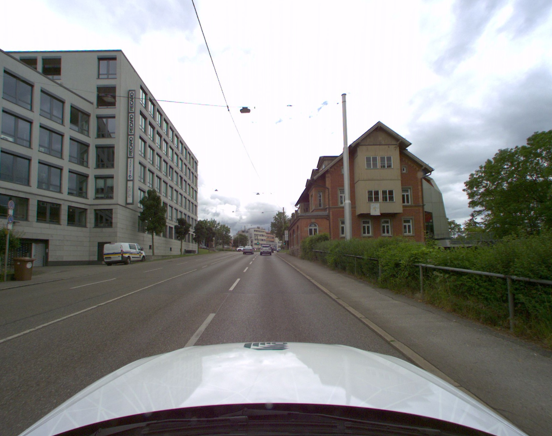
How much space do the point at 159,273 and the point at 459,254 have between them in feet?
45.3

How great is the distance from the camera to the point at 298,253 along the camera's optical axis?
3070 cm

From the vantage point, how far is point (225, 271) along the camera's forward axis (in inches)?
569

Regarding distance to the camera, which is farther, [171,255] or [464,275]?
[171,255]

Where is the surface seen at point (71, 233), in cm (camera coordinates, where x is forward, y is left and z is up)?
(2600, 2084, -153)

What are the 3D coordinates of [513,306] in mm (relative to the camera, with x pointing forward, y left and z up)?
(4458, -3850, -1430)

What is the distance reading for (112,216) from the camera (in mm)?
33533

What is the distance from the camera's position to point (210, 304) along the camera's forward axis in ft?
21.4

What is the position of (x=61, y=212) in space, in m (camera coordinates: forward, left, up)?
(25.25, 21.18, 0.50)

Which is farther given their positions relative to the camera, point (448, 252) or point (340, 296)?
point (340, 296)

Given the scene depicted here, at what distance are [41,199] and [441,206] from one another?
47.2 metres

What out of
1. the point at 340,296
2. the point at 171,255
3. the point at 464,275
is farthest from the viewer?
the point at 171,255

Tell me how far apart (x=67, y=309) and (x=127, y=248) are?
19.5m

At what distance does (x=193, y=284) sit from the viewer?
9.77m

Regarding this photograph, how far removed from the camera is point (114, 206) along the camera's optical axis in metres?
28.2

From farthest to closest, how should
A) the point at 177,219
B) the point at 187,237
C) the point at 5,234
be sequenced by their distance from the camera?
the point at 187,237, the point at 177,219, the point at 5,234

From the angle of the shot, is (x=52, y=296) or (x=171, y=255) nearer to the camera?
(x=52, y=296)

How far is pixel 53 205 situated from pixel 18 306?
23689mm

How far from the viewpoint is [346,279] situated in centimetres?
1075

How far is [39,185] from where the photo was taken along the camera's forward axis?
2430 cm

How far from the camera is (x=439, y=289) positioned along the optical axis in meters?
6.03

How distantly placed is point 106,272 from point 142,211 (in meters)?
17.0

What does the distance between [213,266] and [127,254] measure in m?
10.5
